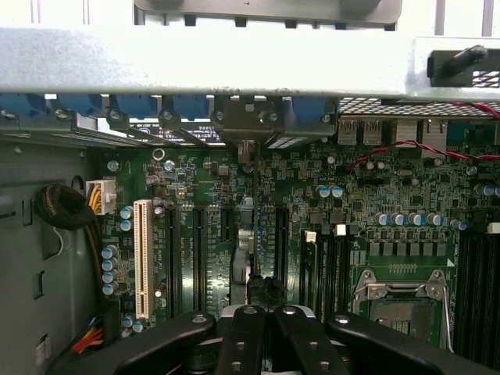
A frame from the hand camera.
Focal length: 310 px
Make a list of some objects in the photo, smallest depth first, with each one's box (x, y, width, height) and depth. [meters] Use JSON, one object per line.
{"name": "blue plastic clip", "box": [0, 93, 48, 24], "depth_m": 0.106}
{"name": "blue plastic clip", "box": [116, 95, 42, 25], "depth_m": 0.107}
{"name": "blue plastic clip", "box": [58, 94, 44, 22], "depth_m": 0.107}
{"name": "blue plastic clip", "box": [173, 95, 36, 26], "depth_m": 0.108}
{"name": "blue plastic clip", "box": [291, 96, 35, 26], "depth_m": 0.109}
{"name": "black cable bundle", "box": [34, 184, 61, 46], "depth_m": 0.169}
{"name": "white power connector", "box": [86, 180, 30, 36], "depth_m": 0.211}
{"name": "white expansion slot", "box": [134, 199, 20, 120], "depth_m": 0.218}
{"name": "blue capacitor", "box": [120, 206, 14, 14], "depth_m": 0.223}
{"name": "blue capacitor", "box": [120, 220, 12, 11], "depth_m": 0.223}
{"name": "blue capacitor", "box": [102, 245, 15, 14], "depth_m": 0.226}
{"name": "black memory slot", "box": [220, 207, 14, 34], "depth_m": 0.230}
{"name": "black memory slot", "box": [274, 207, 15, 81], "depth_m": 0.230}
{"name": "black memory slot", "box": [192, 207, 16, 104], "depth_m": 0.231}
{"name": "black memory slot", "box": [164, 207, 18, 110], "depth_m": 0.231}
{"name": "blue capacitor", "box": [427, 212, 17, 14], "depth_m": 0.231}
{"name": "blue capacitor", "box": [408, 212, 17, 14], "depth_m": 0.232}
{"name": "blue capacitor", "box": [375, 212, 15, 14], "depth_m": 0.232}
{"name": "blue capacitor", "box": [450, 219, 18, 11], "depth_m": 0.234}
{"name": "green computer motherboard", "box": [101, 138, 399, 209], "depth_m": 0.234}

